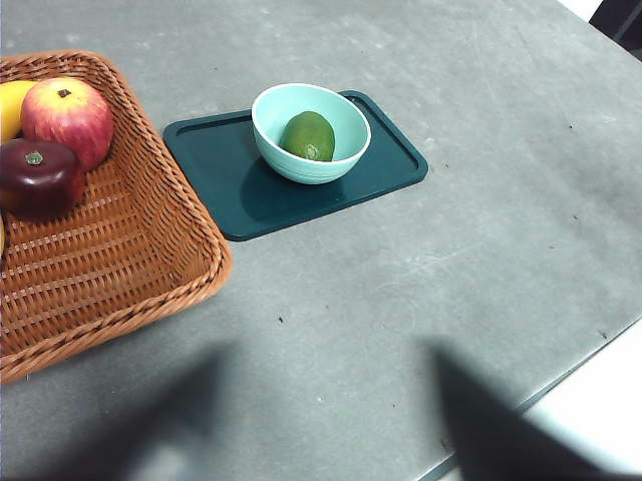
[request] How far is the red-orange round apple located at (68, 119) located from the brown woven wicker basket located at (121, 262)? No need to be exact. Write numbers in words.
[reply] One hundred nineteen millimetres.
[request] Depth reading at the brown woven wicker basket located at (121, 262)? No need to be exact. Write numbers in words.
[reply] Three hundred sixty-six millimetres.
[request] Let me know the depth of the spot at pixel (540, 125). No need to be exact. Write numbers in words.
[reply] Six hundred sixty millimetres.
